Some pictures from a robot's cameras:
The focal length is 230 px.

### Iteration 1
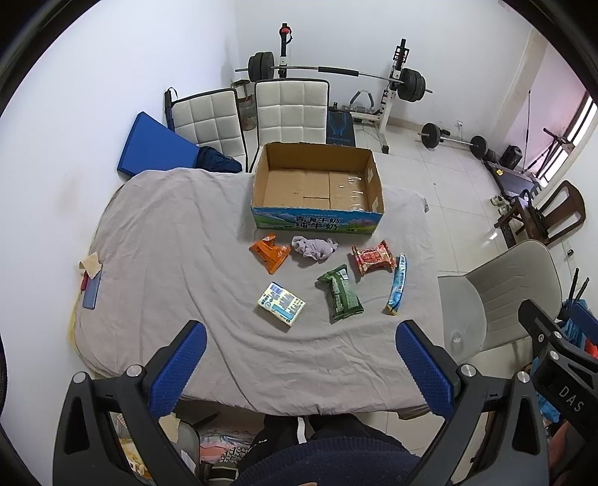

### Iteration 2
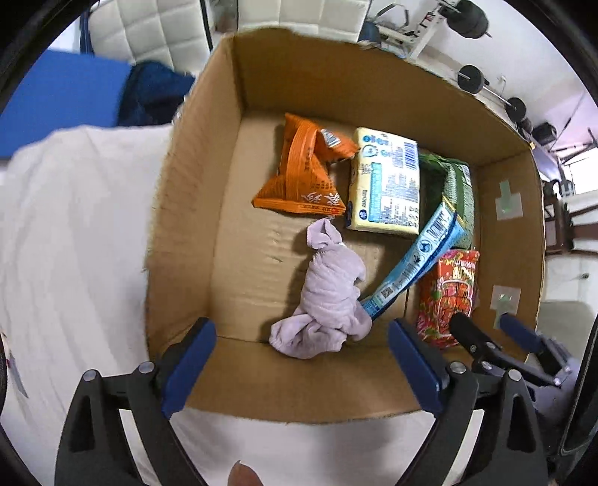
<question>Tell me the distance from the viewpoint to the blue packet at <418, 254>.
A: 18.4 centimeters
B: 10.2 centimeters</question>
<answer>A</answer>
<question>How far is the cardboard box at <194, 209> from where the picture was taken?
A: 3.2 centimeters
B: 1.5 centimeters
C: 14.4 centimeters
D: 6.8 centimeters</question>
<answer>C</answer>
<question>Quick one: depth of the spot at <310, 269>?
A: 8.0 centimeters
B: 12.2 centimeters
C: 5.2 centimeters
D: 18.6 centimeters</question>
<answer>D</answer>
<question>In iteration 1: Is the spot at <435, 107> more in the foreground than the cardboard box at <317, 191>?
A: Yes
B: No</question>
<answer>B</answer>
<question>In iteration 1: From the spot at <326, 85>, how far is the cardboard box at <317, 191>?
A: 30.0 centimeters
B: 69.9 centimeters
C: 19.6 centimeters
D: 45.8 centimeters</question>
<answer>B</answer>
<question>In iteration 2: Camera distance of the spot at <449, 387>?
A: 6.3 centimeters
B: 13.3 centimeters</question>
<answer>A</answer>
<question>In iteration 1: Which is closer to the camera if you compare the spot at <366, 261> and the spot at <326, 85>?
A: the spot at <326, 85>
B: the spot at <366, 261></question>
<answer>B</answer>
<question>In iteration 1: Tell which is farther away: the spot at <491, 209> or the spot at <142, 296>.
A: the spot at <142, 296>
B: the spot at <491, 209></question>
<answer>B</answer>
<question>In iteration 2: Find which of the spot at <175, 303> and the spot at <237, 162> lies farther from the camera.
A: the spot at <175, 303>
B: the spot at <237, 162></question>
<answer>B</answer>
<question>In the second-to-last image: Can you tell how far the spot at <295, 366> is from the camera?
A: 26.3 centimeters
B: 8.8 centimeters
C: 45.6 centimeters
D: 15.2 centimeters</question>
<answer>C</answer>
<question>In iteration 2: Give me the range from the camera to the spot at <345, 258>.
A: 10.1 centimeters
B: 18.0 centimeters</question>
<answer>B</answer>
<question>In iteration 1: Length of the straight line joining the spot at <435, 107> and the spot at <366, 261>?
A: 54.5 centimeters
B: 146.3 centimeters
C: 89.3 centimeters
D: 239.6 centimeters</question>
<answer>D</answer>
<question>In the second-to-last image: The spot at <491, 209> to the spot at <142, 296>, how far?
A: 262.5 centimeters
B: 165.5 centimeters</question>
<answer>A</answer>
